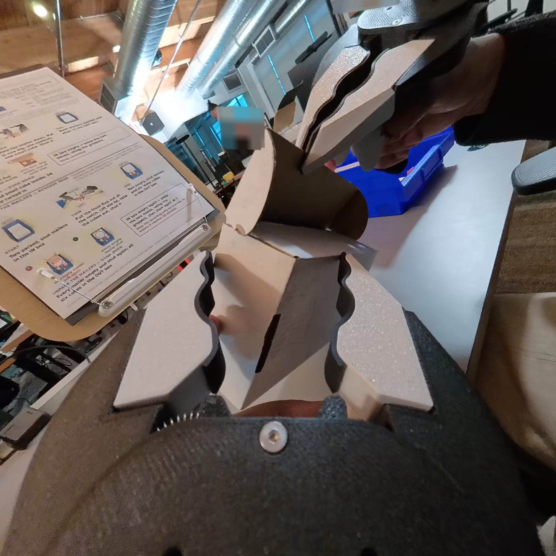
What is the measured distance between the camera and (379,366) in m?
0.07

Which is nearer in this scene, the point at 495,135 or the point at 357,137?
the point at 357,137

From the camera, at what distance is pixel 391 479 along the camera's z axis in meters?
0.04

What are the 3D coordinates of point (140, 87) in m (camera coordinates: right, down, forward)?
(-2.400, -3.324, 4.066)

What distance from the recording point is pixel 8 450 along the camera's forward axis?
43.7 centimetres

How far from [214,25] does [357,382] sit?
21.960ft

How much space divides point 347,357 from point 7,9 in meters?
5.11

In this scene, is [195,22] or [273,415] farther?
[195,22]

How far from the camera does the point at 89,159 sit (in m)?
0.38

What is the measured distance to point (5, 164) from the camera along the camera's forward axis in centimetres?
34.0

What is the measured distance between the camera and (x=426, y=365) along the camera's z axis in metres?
0.07

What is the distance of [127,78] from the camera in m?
3.67

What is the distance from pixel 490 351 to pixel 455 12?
300 millimetres

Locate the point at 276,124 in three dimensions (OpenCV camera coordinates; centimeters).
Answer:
(-1.1, -162.6, 247.8)

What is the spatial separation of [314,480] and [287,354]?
0.10m

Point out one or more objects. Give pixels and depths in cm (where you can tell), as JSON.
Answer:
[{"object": "blue bin", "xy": [406, 192], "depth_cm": 36.3}, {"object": "brown cardboard mailer box", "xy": [301, 301], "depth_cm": 13.1}, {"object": "grey table", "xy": [436, 270], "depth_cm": 26.7}, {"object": "tan board", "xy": [52, 328], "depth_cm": 30.5}, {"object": "lid", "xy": [279, 180]}]

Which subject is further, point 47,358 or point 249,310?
point 47,358

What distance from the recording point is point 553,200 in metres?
1.17
